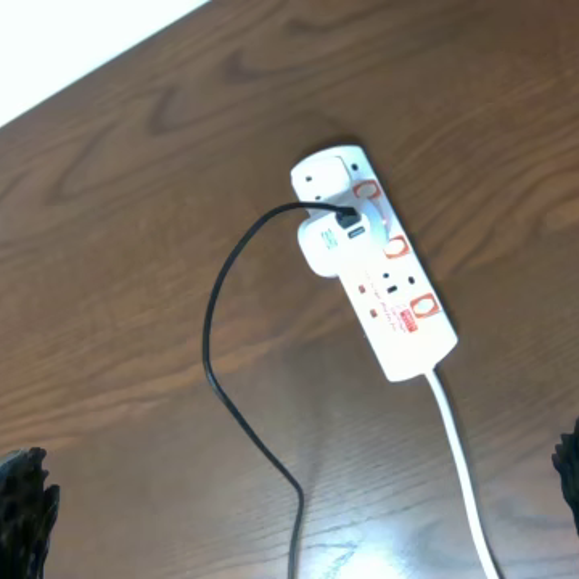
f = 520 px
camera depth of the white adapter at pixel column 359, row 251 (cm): 41
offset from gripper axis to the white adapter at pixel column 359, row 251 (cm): right: 6; down: 7
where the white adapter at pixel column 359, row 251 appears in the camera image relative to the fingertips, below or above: above
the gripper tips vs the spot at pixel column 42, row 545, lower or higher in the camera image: higher
